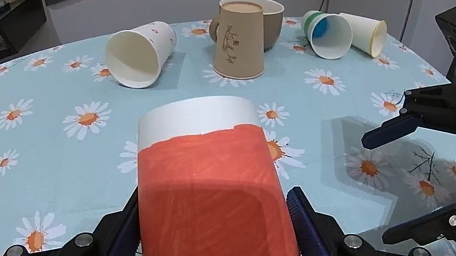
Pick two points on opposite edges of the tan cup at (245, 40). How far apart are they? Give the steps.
True span ≈ 5.9 cm
Edge pixels: (215, 40), (263, 40)
Span in pixels = 263 − 215 = 48 px
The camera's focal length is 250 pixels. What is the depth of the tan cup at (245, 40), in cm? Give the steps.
Distance from the camera = focal length × true span / span in pixels = 250 × 5.9 / 48 = 30.7 cm
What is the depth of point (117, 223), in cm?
8.4
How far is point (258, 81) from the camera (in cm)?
31.3
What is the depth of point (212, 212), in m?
0.075
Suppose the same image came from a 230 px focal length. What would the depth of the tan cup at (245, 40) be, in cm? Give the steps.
Distance from the camera = focal length × true span / span in pixels = 230 × 5.9 / 48 = 28.3 cm
